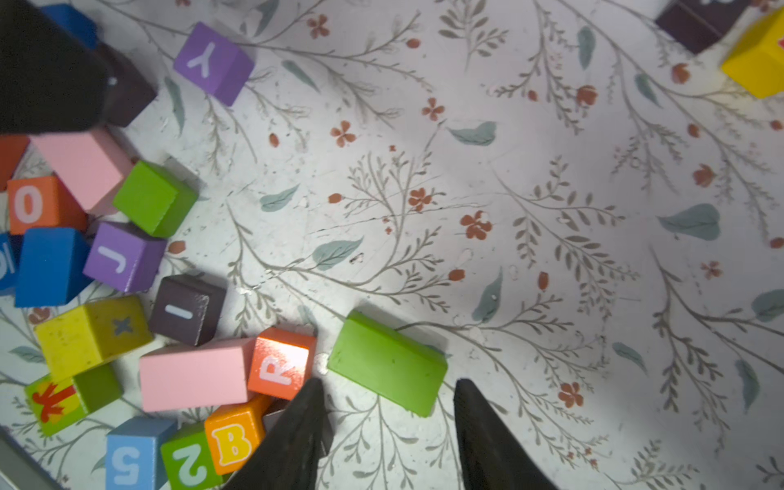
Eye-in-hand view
Which horizontal direction in the image must a gripper holding the purple block at column 213, row 63 go to deliver it to the green block at column 396, row 366, right or left?
1: right
2: left
1
If a crop mistakenly cut the purple block at column 213, row 63 out of the photo, which half was removed, right or left?
1: left
2: right
1
